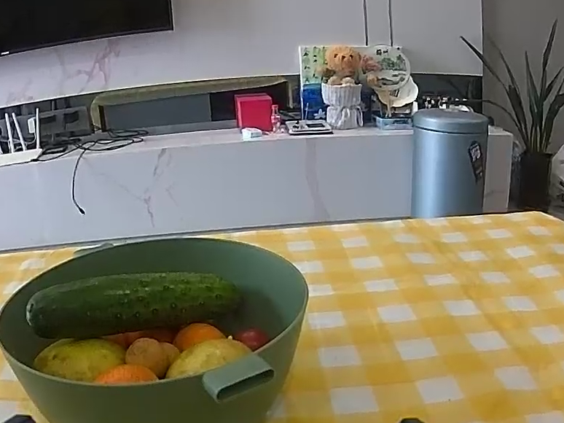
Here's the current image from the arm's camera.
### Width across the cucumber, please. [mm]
about 36 millimeters

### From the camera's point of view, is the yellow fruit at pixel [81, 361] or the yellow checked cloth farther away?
the yellow checked cloth

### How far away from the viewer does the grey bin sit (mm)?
about 1509 millimeters

